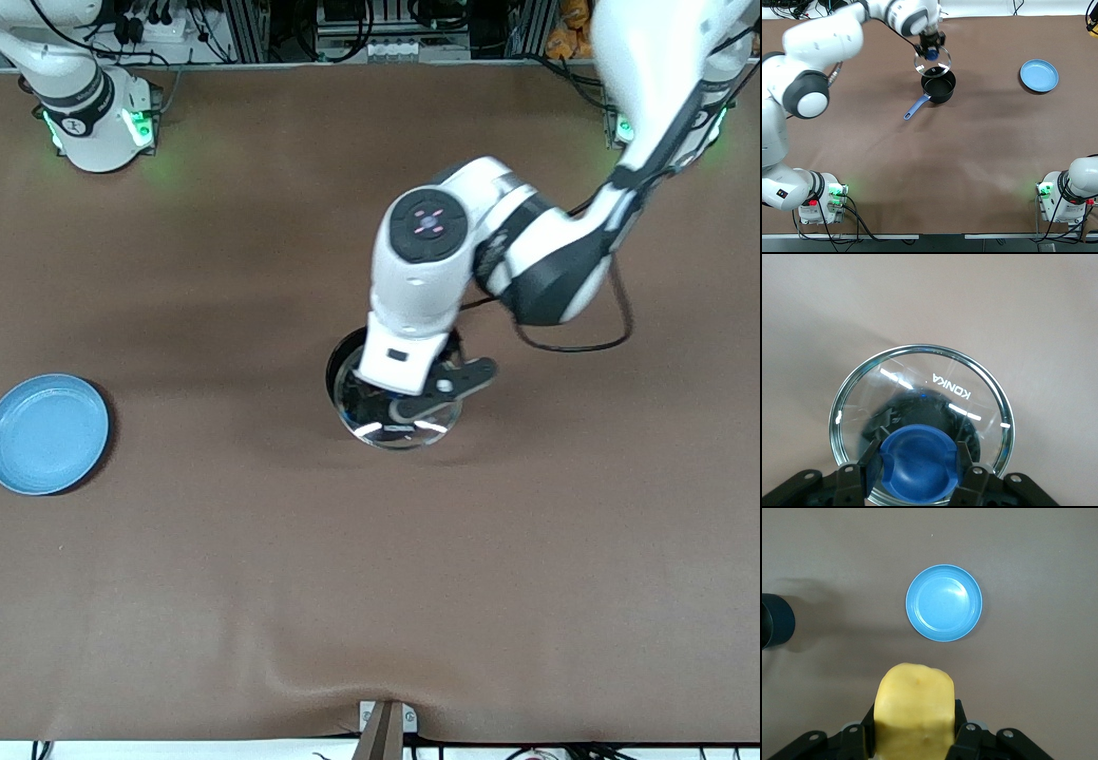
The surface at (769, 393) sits 34 cm from the camera.
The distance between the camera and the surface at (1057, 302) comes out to 35 cm.
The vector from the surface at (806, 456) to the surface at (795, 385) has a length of 13 cm.
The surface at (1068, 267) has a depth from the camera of 34 cm.
